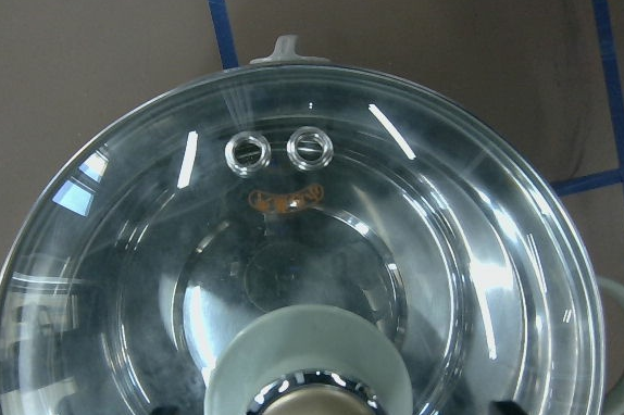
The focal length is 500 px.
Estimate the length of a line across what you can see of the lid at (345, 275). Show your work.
Real size ≈ 22.6 cm
Opposite edges: (4, 274), (593, 277)
Size in the image = √((593 - 4)² + (277 - 274)²) = 589 px
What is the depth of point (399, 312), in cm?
26.9
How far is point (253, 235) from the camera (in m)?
0.269
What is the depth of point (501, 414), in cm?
13.4
